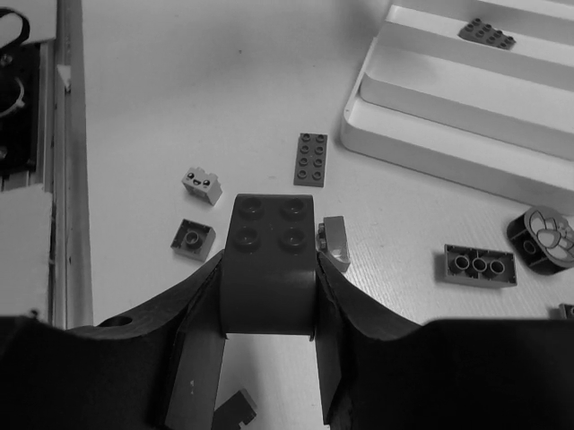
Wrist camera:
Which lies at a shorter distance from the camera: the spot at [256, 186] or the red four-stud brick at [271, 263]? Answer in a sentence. The red four-stud brick at [271, 263] is nearer the lens.
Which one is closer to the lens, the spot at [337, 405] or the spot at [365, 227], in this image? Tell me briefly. the spot at [337, 405]
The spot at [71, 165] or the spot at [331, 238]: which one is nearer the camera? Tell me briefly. The spot at [331, 238], it seems.
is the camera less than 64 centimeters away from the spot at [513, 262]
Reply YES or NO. YES.
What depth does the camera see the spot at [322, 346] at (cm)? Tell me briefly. 10.2 centimeters.
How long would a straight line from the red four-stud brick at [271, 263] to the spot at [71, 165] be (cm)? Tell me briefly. approx 39.8 centimeters
